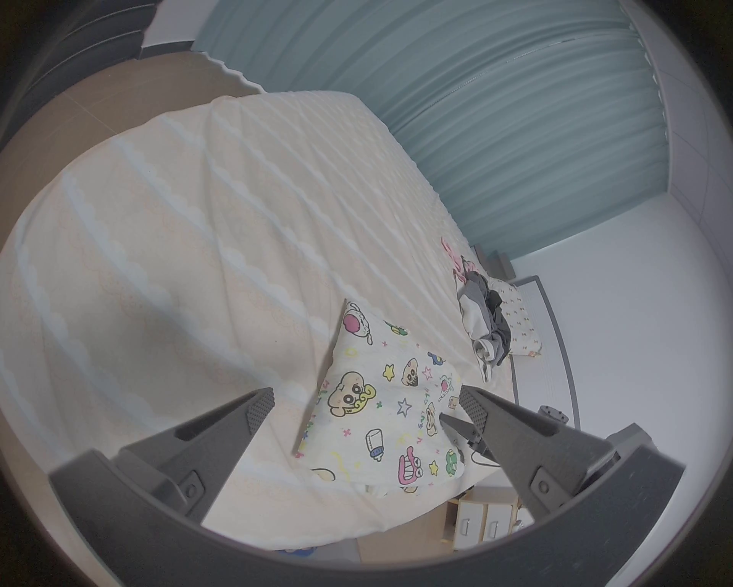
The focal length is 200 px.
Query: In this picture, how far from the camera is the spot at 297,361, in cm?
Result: 18.7 cm from the camera.
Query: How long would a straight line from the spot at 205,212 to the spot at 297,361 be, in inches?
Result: Around 7.1 in, point to point.
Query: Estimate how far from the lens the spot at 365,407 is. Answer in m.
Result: It's about 0.177 m away.
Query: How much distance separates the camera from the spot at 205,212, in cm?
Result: Its depth is about 15.8 cm.
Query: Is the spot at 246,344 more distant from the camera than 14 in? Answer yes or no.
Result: No
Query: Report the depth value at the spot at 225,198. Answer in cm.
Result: Roughly 17.9 cm.
